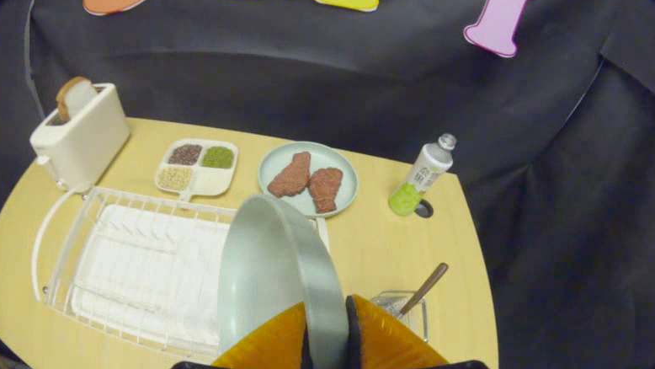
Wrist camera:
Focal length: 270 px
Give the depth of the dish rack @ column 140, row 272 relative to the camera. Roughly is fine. 13 inches
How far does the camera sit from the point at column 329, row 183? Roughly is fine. 22 inches
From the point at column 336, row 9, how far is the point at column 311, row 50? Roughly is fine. 5 inches
